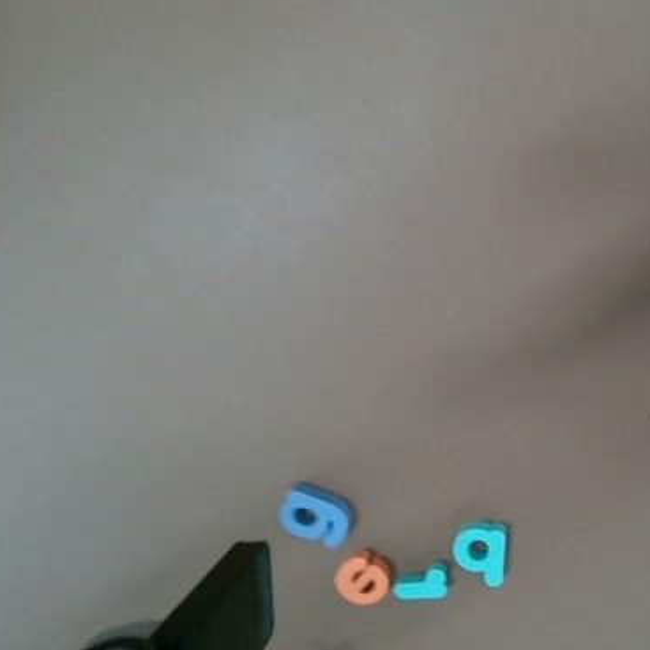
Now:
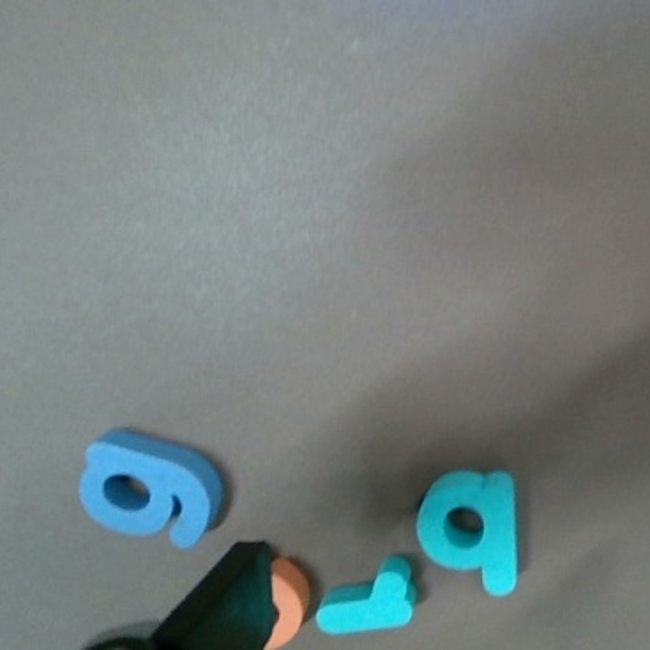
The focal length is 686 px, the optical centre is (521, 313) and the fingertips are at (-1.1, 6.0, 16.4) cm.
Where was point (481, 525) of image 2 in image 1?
[487, 550]
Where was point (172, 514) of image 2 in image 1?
[327, 529]
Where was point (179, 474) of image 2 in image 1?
[332, 509]
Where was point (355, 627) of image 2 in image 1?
[415, 596]
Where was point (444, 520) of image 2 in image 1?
[467, 545]
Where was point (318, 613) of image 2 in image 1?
[395, 587]
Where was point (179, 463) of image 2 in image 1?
[332, 504]
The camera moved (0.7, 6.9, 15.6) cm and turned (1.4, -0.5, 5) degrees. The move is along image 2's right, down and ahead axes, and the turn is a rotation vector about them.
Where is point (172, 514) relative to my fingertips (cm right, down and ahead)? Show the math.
In image 1: (327, 529)
Lens distortion: small
Without the rotation = (327, 529) rotated by (-1.4, 0.5, -5) degrees = (352, 563)
Disparity in x = 352 − 172 = 180 px
Pixels from centre = 352 − 521 = -169 px
Depth = (focal length × move right − pixels from centre × move ahead) ÷ disparity = (686 × 0.7 − (-169) × 15.6) ÷ 180 = (480.2 − (-2636.4)) ÷ 180 = 3116.6 ÷ 180 = 17.3 cm
Right of the camera = (x − centre x) × depth ÷ focal length = (172 − 521) × 17.3 ÷ 686 = -8.8 cm
Down from the camera = (y − centre y) × depth ÷ focal length = (514 − 313) × 17.3 ÷ 686 = 5.1 cm
Offset = (right, down, depth) − fingertips = (-8.8, 5.1, 17.3) − (-1.1, 6.0, 16.4) = (-7.7, -0.9, 0.9) cm
Between the fingers? no
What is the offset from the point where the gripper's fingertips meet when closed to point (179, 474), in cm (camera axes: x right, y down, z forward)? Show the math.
In image 1: (332, 509)
Lens distortion: small
Without the rotation = (332, 509) rotated by (-1.4, 0.5, -5) degrees = (356, 542)
Disparity in x = 356 − 179 = 177 px
Pixels from centre = 356 − 521 = -165 px
Depth = (focal length × move right − pixels from centre × move ahead) ÷ disparity = (686 × 0.7 − (-165) × 15.6) ÷ 177 = (480.2 − (-2574)) ÷ 177 = 3054.2 ÷ 177 = 17.3 cm
Right of the camera = (x − centre x) × depth ÷ focal length = (179 − 521) × 17.3 ÷ 686 = -8.6 cm
Down from the camera = (y − centre y) × depth ÷ focal length = (474 − 313) × 17.3 ÷ 686 = 4.1 cm
Offset = (right, down, depth) − fingertips = (-8.6, 4.1, 17.3) − (-1.1, 6.0, 16.4) = (-7.5, -1.9, 0.9) cm
Between the fingers? no
